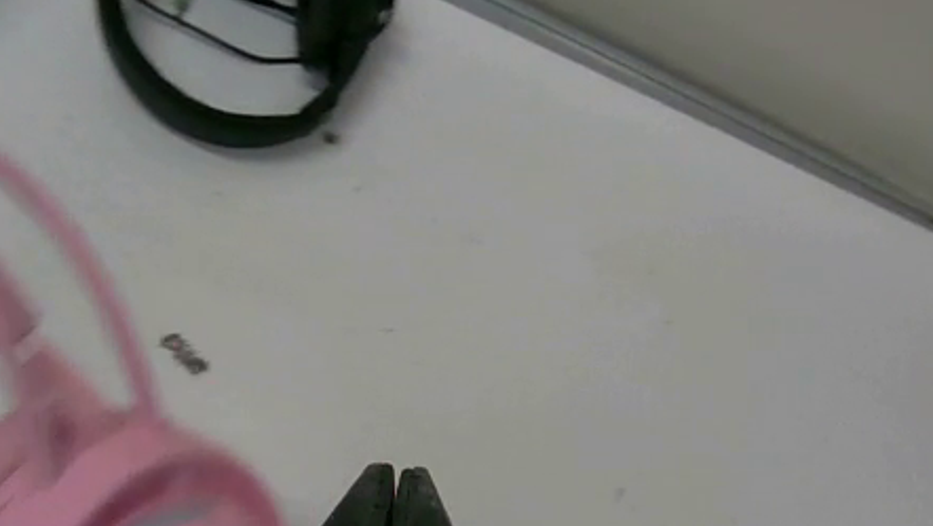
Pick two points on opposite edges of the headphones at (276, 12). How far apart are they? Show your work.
True size ≈ 16.7 cm
Edge pixels: (100, 12), (391, 12)
Apparent size = 391 - 100 = 291 px
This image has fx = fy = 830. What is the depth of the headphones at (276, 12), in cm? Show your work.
Distance from the camera = focal length × true size / apparent size = 830 × 16.7 / 291 = 47.6 cm
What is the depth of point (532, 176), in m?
0.551
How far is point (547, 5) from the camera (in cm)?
61.8
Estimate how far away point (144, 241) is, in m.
0.460
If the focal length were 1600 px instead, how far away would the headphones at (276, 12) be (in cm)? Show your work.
Distance from the camera = focal length × true size / apparent size = 1600 × 16.7 / 291 = 91.8 cm
